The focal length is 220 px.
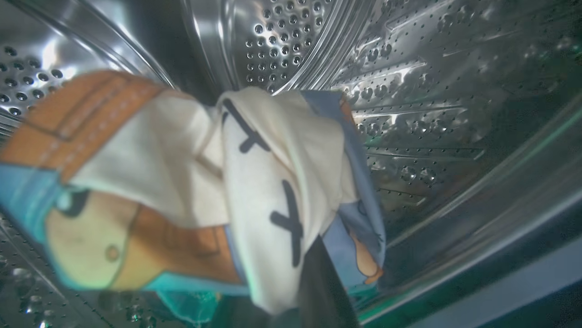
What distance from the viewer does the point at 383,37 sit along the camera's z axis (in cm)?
24.4

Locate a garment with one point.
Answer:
[273, 181]

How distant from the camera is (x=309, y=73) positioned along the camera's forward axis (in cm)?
27.2

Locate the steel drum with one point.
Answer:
(409, 91)

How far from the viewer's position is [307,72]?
27.1cm
